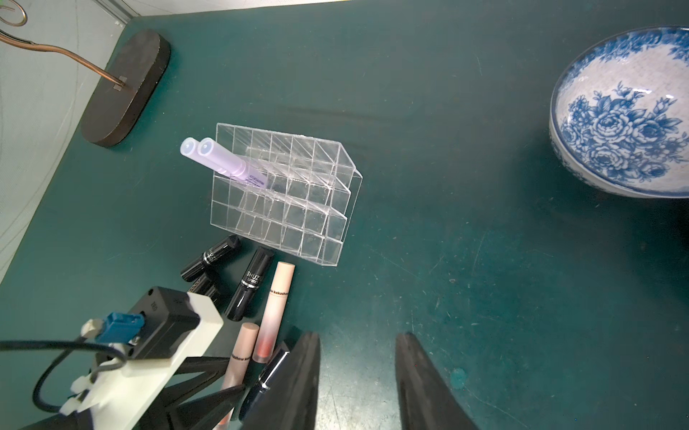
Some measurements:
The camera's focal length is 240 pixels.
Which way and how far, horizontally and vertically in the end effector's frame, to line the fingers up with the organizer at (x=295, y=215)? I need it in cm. In the gripper's frame, pointing the fingers straight at the organizer at (x=295, y=215) calls for a shift of 6.7 cm to the left and 4.4 cm down.
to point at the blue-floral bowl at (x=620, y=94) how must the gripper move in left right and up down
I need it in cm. Translate 20.5 cm to the right and 7.9 cm up.
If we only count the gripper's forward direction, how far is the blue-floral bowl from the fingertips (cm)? That'd be 14.1 cm.
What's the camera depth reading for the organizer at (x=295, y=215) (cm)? I'd say 28.1 cm.
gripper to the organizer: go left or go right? Left for the organizer.
